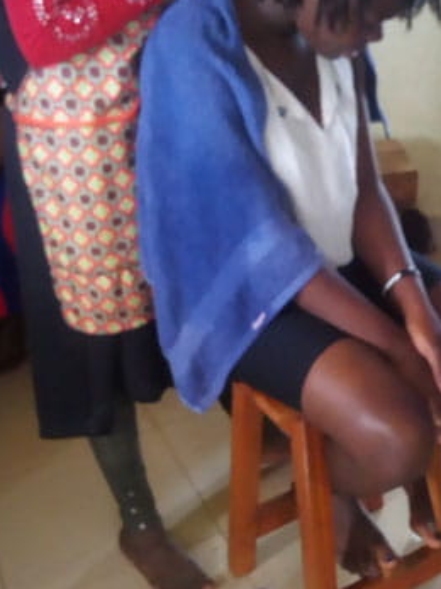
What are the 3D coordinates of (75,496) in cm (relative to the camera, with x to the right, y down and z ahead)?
(-27, 37, 176)

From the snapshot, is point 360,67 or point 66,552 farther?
point 66,552

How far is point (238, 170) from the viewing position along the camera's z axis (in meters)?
1.16

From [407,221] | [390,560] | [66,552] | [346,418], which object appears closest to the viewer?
[346,418]

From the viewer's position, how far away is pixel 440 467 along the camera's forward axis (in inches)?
51.9

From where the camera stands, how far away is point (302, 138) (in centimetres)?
125

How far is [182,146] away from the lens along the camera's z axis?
3.81ft

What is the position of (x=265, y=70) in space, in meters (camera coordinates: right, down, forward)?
(0.06, -0.29, 1.21)

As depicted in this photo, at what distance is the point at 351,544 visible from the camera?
1.42m

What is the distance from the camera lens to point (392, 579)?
138 cm

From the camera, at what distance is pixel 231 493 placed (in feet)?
4.81

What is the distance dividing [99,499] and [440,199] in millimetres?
1211

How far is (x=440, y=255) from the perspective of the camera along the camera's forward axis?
2439 mm

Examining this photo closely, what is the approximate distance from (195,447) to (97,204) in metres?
0.77

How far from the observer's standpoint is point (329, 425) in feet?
3.85

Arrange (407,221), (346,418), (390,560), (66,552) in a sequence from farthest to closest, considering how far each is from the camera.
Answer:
1. (407,221)
2. (66,552)
3. (390,560)
4. (346,418)

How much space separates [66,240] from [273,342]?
0.31 m

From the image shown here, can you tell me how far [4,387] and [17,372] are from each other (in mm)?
64

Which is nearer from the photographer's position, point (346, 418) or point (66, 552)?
point (346, 418)

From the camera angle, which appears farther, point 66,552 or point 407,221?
point 407,221

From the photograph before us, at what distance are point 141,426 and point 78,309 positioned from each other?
2.23 feet

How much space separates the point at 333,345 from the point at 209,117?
32cm

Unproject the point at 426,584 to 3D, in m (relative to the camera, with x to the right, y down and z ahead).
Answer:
(0.32, 0.45, 1.46)
